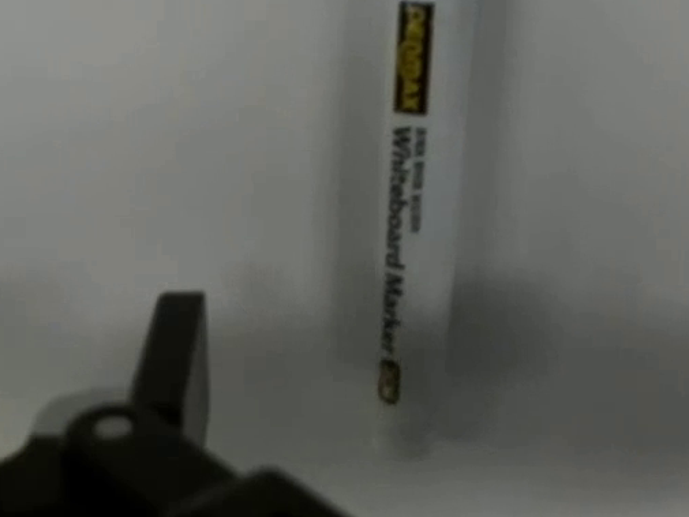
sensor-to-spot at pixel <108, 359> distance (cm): 20
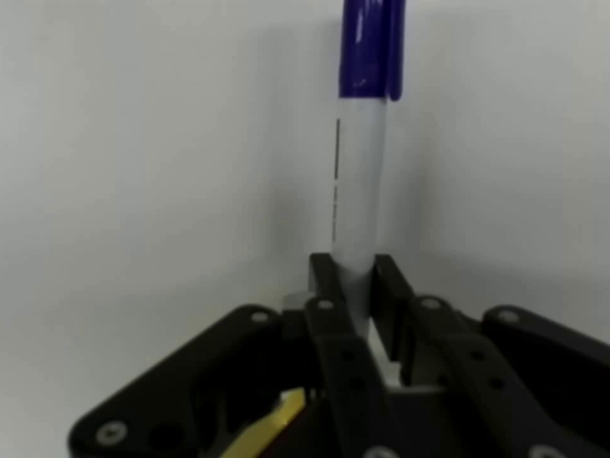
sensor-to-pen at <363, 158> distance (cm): 15
